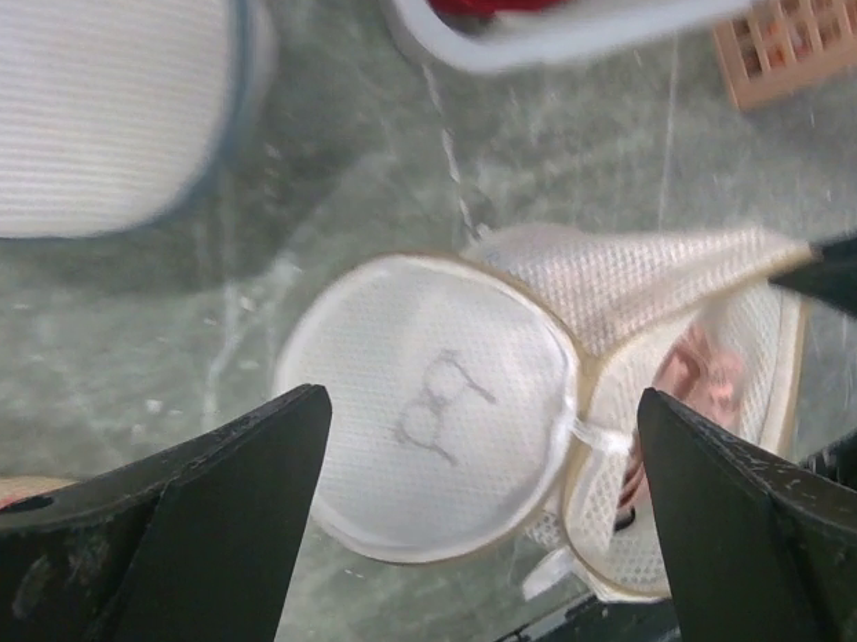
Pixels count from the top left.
> Figure out the distance from the fingertips to the lid located at (434, 393). [centimetres]
~14.1 cm
